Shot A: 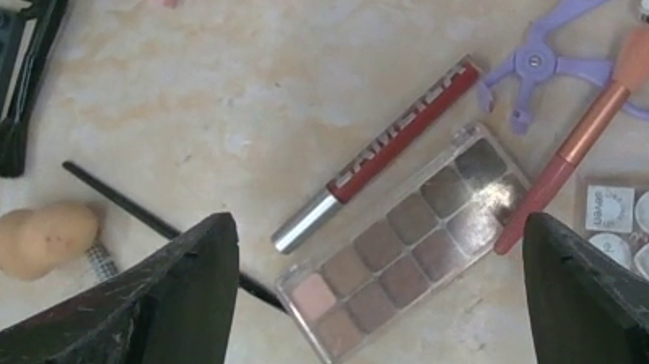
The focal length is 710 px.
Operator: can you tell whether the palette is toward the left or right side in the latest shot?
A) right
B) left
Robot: A
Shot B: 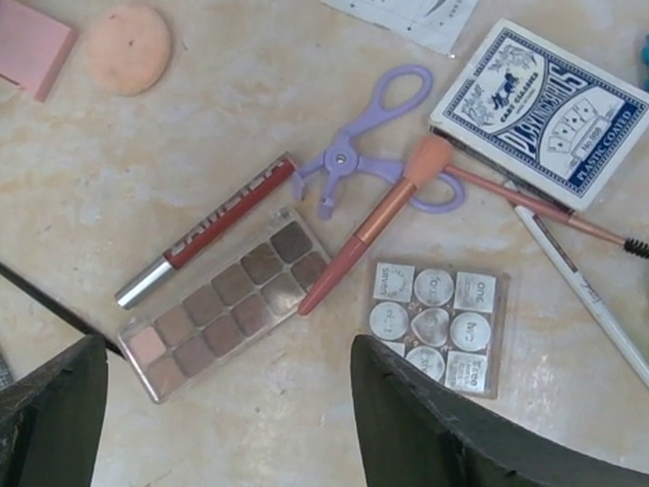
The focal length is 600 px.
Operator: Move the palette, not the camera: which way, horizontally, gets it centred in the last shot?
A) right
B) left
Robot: A
